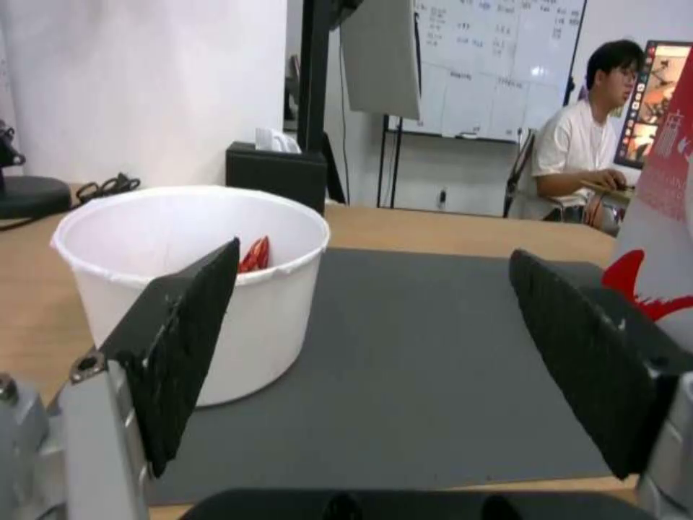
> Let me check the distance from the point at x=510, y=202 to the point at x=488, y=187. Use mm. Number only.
1158
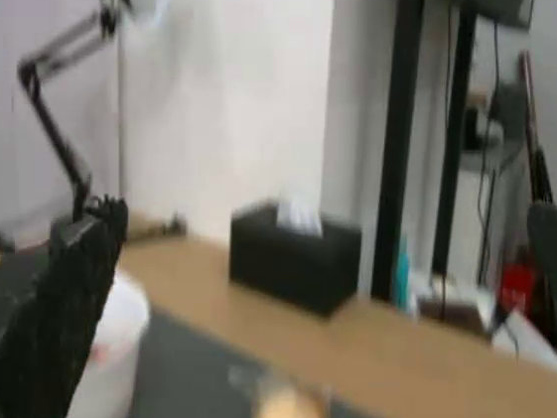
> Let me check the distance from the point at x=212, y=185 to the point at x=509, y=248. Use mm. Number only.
2286
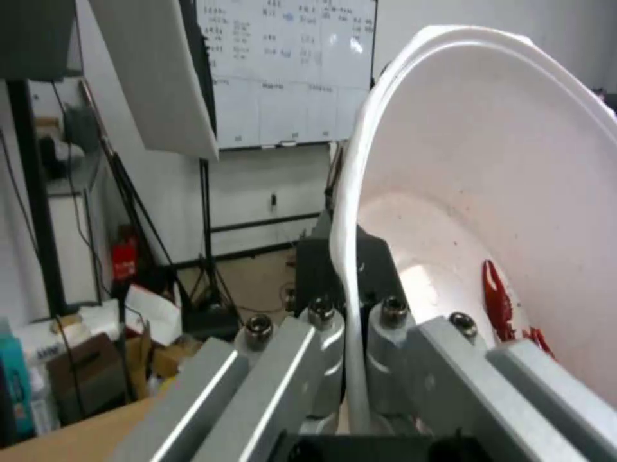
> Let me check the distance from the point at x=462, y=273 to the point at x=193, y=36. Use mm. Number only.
1455
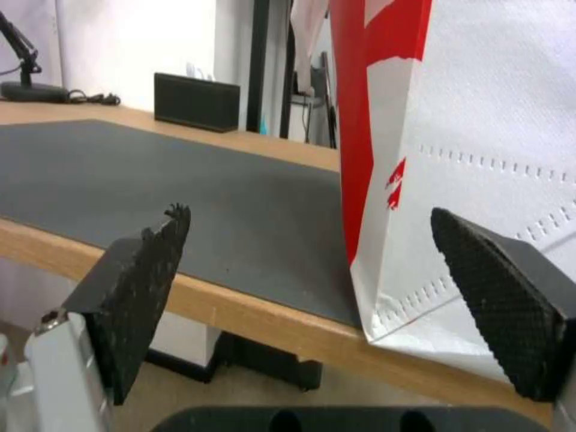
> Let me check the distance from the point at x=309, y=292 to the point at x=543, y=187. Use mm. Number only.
164
